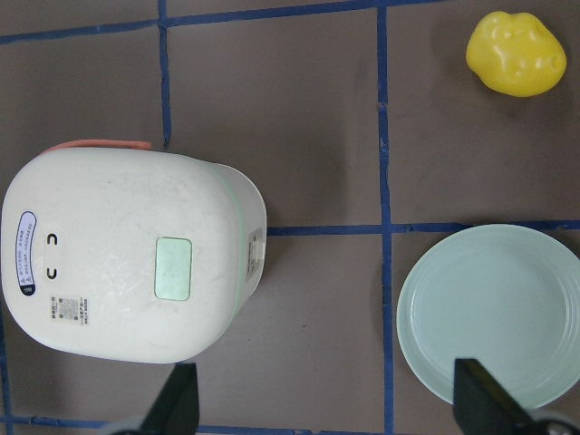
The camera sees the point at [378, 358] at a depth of 475 millimeters.
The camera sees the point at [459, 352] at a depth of 455 millimeters.
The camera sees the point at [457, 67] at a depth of 437 millimeters.
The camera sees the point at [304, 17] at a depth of 454 millimeters.
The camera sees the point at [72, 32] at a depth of 491 millimeters.
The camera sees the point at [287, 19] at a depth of 457 millimeters.
